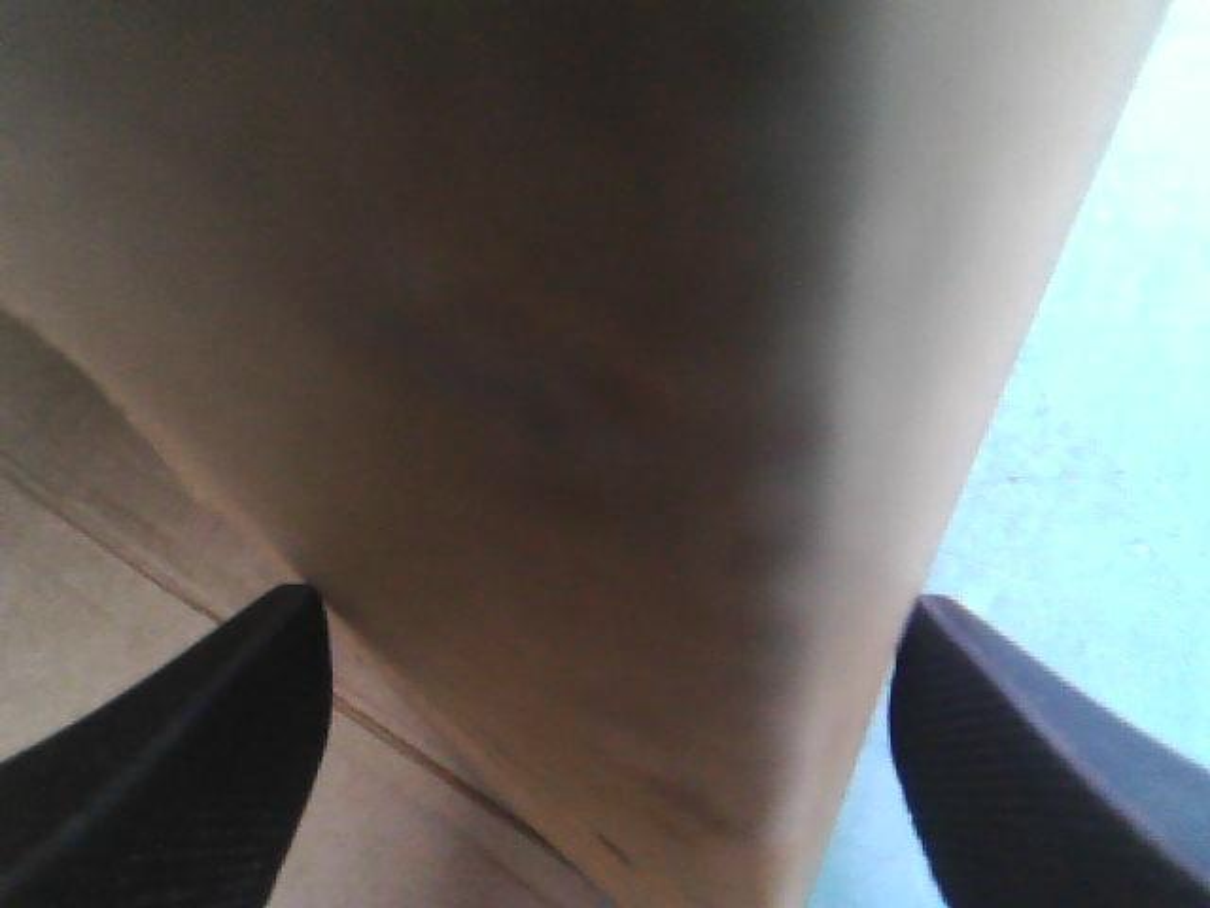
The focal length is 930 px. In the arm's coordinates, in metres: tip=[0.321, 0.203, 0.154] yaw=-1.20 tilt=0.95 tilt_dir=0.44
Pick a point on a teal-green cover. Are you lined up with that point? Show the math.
Teal-green cover: pixel (1116, 473)
Where the gripper would land if lowered vertically: (638, 774)
Offset right in the picture ≈ 0.105 m
Offset up in the picture ≈ 0.063 m
Picture right, in the arm's axes = (cos(yaw), sin(yaw)) = (cos(-1.20), sin(-1.20)) = (0.362, -0.932)
Picture up, in the arm's axes = (-sin(yaw), cos(yaw)) = (0.932, 0.362)
Move = offset right × picture right + offset up × picture up = 0.105 × (0.362, -0.932) + 0.063 × (0.932, 0.362) = (0.097, -0.075) m
New position = tip + move = (0.321, 0.203) + (0.097, -0.075) = (0.418, 0.128) m
Length of the move = √(0.097² + (-0.075)²) = 0.123 m
Lined up (within 0.02 m)? 0.123 ≥ 0.02, so no
